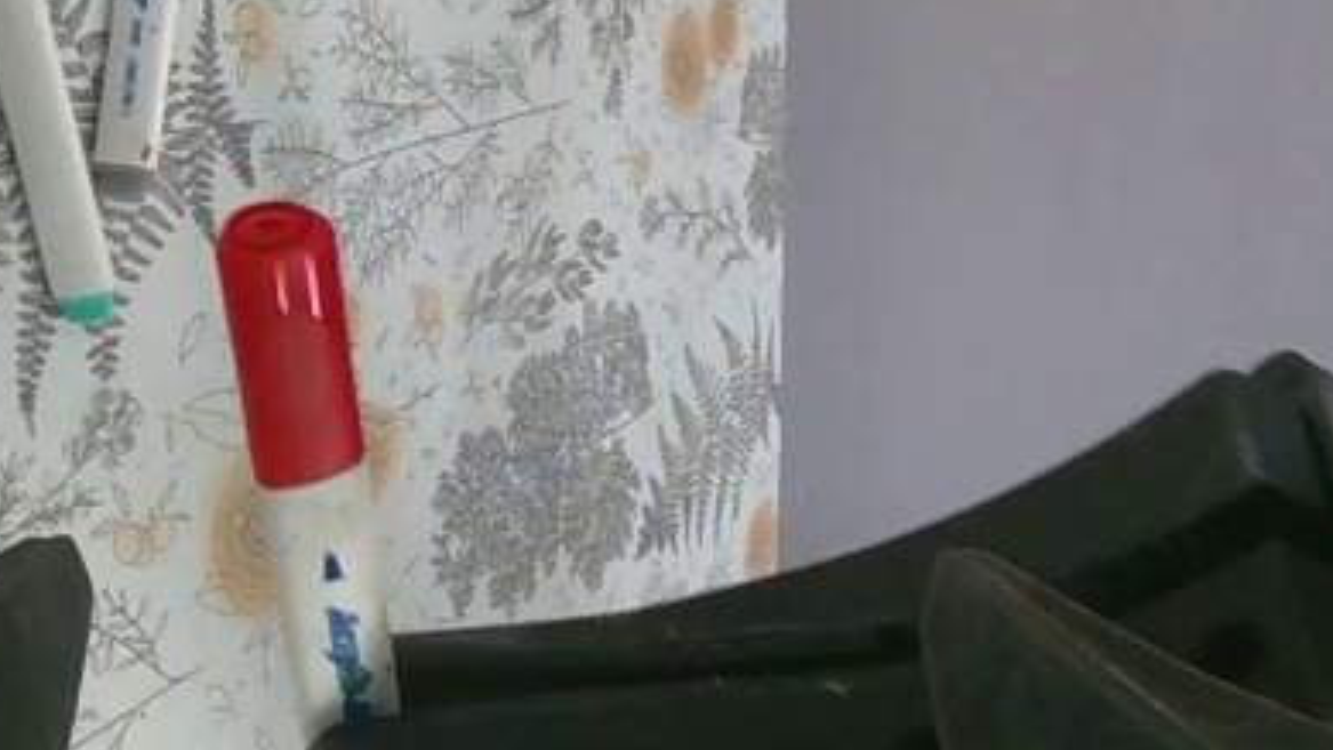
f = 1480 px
Query: length the red cap seen at (286, 316) please
A: 0.4 inches
B: 0.2 inches
C: 0.7 inches
D: 1.2 inches
Result: D
Query: Give me the range from the camera to the red cap seen at (286, 316).
A: 1.8 inches
B: 3.3 inches
C: 5.9 inches
Result: C
Query: how wide the red cap seen at (286, 316) is?
Result: 0.5 inches
